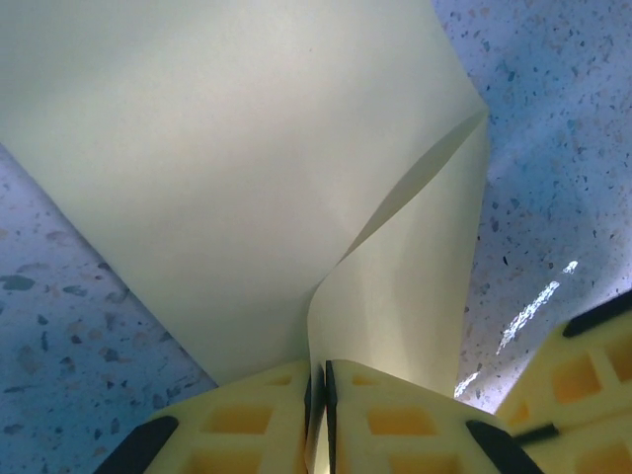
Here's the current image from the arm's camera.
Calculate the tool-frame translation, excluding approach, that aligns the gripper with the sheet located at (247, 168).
Go 1.6 cm to the left and 4.8 cm up.

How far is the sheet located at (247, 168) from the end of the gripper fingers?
Estimated at 5.2 cm.

